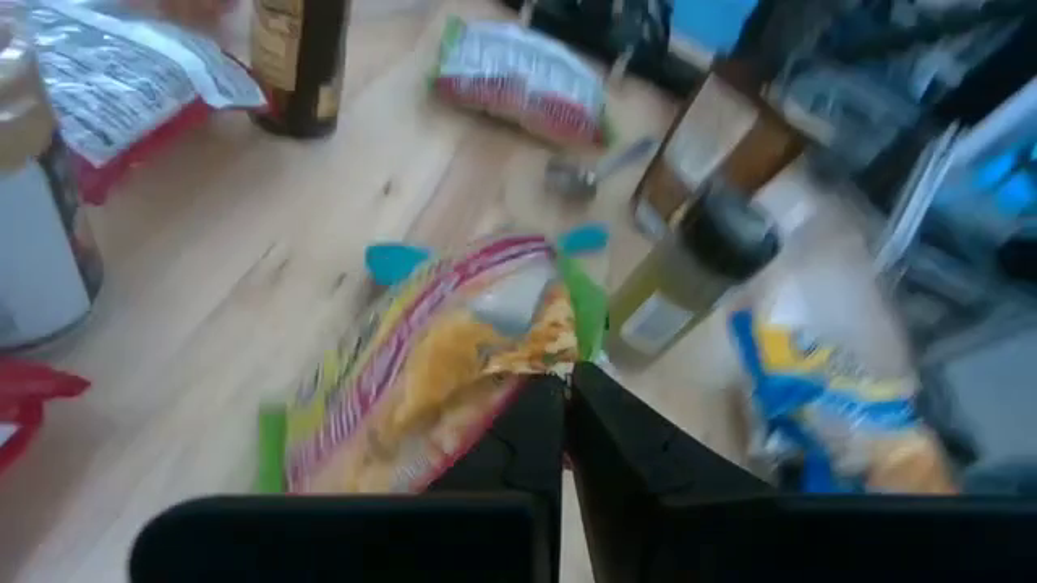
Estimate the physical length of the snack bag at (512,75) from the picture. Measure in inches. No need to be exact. Looks like 5 inches.
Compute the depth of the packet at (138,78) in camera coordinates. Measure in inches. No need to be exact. Somewhere near 8 inches.
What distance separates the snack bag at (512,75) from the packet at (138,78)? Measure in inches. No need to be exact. Approximately 9 inches.
